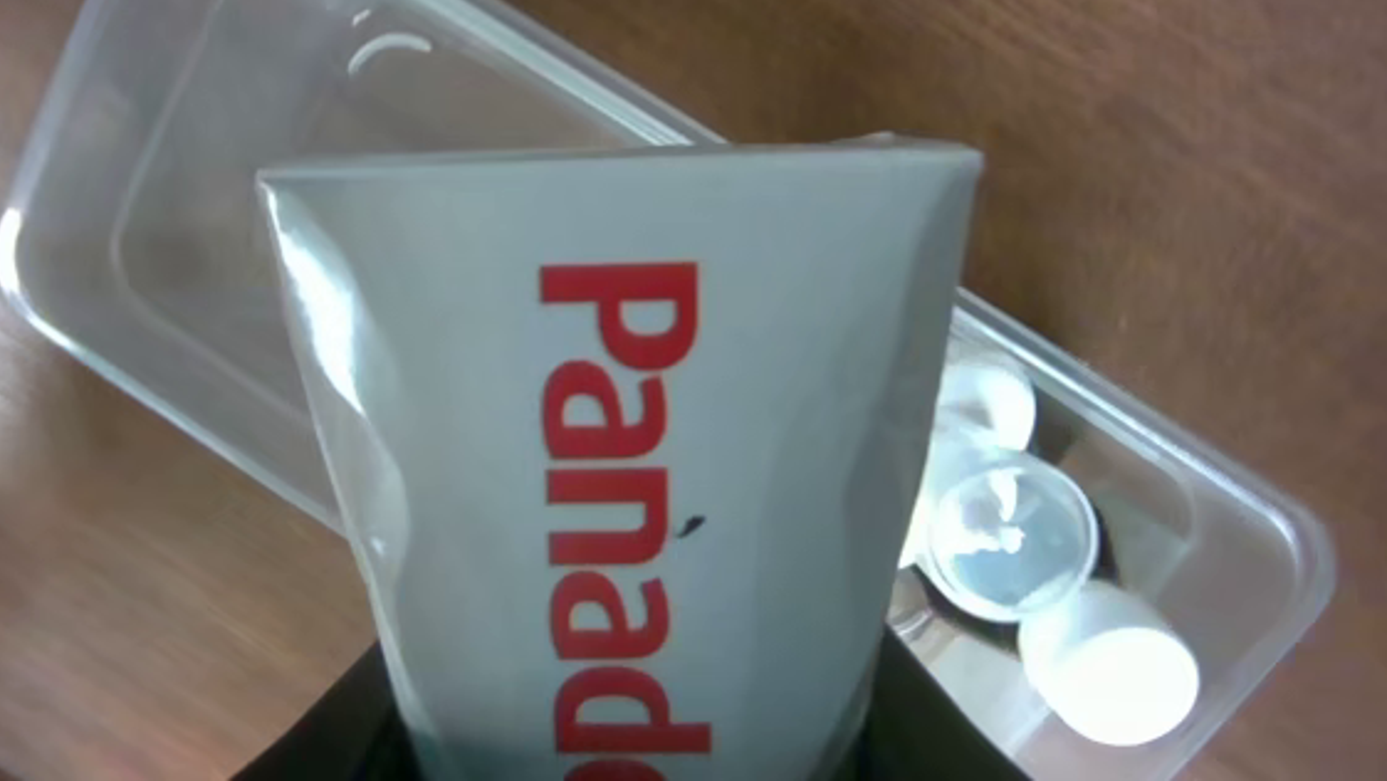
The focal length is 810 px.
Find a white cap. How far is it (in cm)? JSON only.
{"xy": [1106, 658], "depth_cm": 16.9}
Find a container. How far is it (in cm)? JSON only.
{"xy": [283, 40], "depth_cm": 29.3}
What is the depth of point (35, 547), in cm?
34.1
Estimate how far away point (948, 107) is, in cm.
26.5
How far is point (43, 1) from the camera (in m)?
0.30
